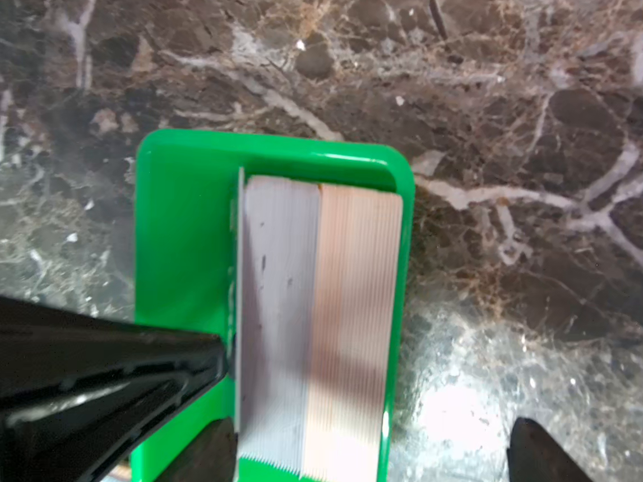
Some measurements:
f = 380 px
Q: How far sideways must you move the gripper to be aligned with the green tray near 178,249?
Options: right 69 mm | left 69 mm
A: left 69 mm
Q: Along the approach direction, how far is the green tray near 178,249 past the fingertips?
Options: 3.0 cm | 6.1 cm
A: 6.1 cm
